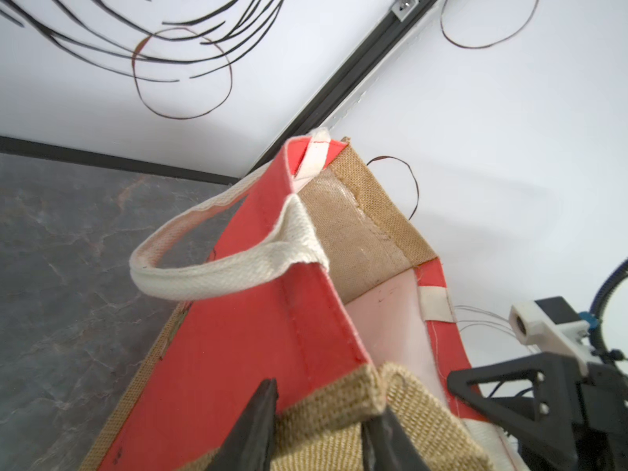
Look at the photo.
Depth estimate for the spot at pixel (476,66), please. About 15.1 inches from the camera.
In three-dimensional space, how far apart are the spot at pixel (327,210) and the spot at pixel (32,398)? Roughly 10.9 inches.
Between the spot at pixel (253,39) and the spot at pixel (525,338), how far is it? Straight line: 17.5 inches.
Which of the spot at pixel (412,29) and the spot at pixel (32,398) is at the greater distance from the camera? The spot at pixel (412,29) is further away.
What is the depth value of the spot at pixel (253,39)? The camera is 13.5 inches from the spot at pixel (253,39).
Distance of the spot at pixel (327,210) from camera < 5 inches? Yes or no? no
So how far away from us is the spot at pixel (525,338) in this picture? Looks like 10.1 inches.
